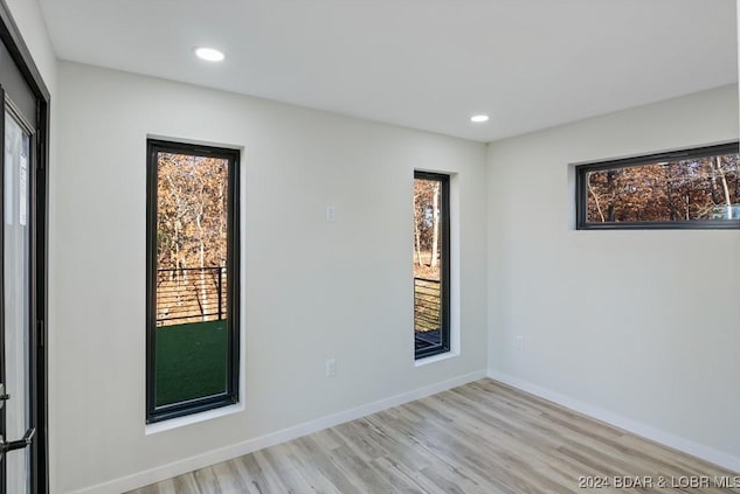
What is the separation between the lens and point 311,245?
3057 mm

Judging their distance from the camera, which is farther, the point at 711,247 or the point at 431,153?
the point at 431,153

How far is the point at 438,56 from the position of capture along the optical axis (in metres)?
2.17

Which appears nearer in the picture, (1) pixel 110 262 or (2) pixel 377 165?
(1) pixel 110 262

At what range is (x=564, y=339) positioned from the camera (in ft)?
11.7

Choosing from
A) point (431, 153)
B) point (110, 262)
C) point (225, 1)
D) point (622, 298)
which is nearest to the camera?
point (225, 1)

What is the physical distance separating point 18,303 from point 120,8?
1264 mm

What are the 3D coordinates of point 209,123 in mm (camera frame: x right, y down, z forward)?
(-1025, -794, 2632)

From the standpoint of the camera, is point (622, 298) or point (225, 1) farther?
point (622, 298)

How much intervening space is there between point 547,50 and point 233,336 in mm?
2587

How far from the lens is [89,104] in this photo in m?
2.27

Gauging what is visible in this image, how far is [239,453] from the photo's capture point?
108 inches

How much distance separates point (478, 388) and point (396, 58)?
3079mm

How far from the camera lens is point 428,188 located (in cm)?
394

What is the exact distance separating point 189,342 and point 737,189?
3.79 m

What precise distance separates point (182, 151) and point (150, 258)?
715mm

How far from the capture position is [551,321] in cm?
365

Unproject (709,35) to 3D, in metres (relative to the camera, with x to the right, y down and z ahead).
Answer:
(1.61, -1.00, 1.94)

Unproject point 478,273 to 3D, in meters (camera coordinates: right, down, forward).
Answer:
(1.10, 0.27, 4.13)

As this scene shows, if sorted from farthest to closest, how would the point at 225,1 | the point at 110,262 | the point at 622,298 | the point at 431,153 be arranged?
the point at 431,153, the point at 622,298, the point at 110,262, the point at 225,1

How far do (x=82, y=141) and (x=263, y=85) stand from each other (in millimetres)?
1061

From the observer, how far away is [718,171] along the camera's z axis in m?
2.77

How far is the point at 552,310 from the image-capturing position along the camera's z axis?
3.64 metres
